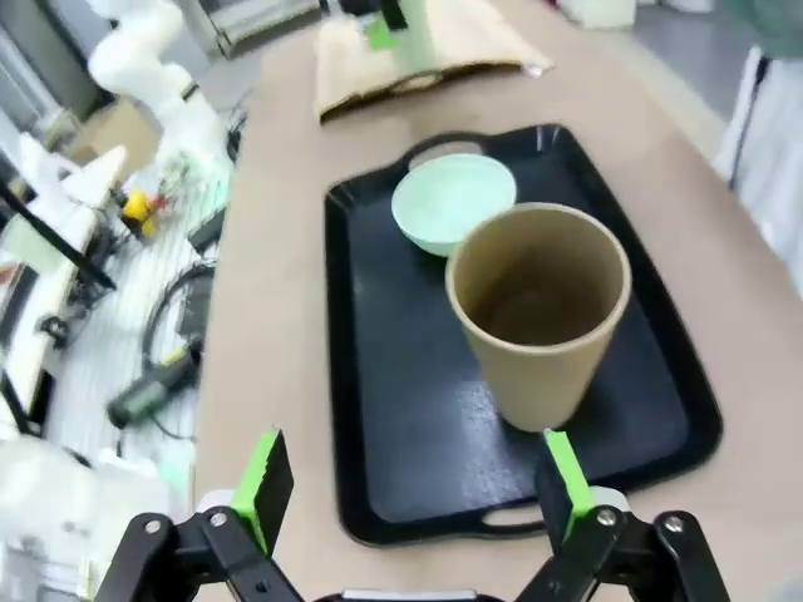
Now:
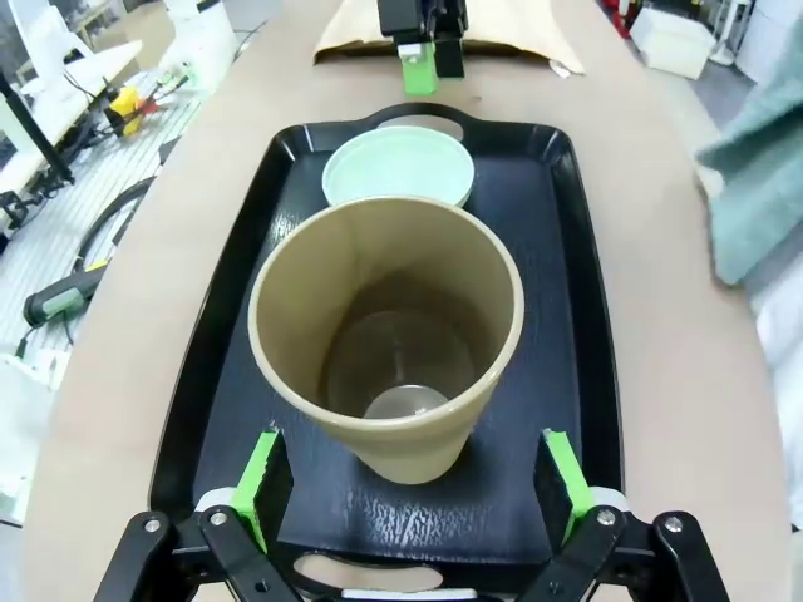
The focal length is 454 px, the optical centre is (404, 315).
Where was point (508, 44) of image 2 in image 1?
[483, 62]
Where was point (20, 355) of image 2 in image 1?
[120, 455]
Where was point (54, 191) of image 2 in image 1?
[96, 301]
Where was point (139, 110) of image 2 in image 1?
[152, 209]
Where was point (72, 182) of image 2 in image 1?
[114, 288]
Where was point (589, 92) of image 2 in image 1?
[565, 83]
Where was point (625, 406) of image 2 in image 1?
[685, 325]
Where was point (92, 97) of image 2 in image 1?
[95, 208]
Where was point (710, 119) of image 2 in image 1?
[660, 63]
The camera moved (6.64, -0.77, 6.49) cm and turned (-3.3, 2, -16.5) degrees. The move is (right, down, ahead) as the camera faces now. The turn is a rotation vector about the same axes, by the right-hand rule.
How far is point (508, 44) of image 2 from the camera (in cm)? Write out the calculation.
Same point in image 1: (483, 62)
Lens distortion: too large to triangulate
Estimated depth ≈ 49.0 cm
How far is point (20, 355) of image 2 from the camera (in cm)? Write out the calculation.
Same point in image 1: (120, 455)
Lens distortion: too large to triangulate
Estimated depth ≈ 45.0 cm
